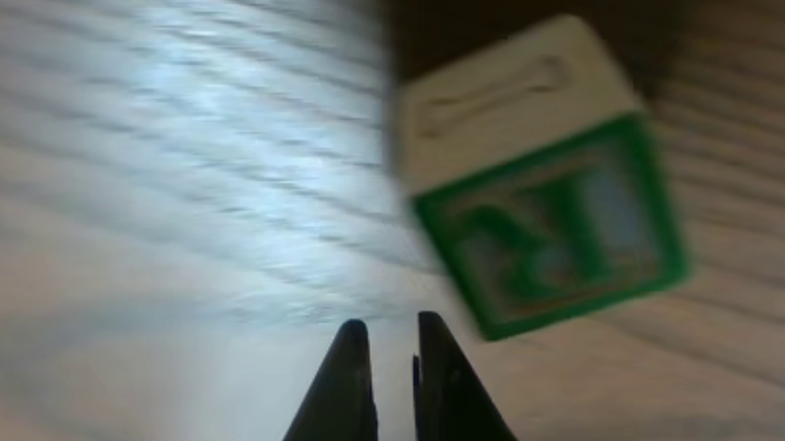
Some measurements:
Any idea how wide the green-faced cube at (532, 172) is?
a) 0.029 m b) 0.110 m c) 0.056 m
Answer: a
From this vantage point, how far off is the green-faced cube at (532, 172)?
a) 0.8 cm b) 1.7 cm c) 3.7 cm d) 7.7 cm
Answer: d
